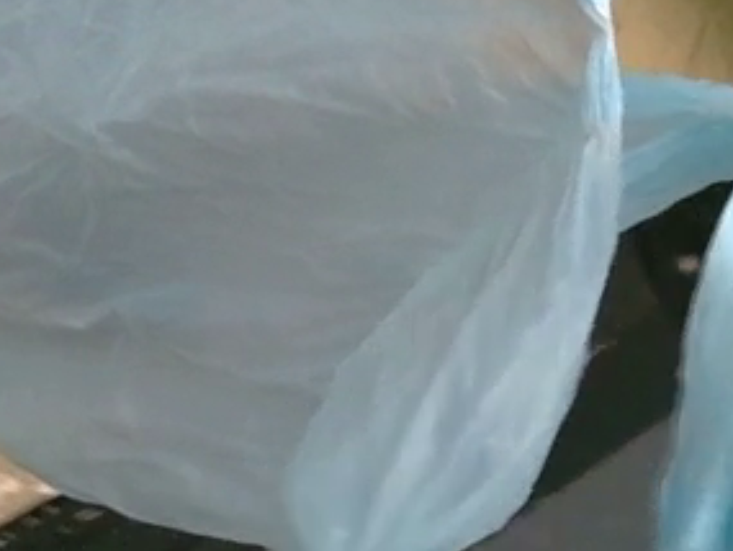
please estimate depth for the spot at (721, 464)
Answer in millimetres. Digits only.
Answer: 129
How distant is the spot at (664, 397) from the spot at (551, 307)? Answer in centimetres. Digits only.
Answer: 45.2
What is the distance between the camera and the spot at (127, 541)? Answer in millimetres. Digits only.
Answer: 410
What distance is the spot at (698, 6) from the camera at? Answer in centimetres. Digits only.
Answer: 60.8
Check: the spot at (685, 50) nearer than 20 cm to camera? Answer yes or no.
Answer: no
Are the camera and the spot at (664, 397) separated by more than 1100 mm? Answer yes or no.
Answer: no
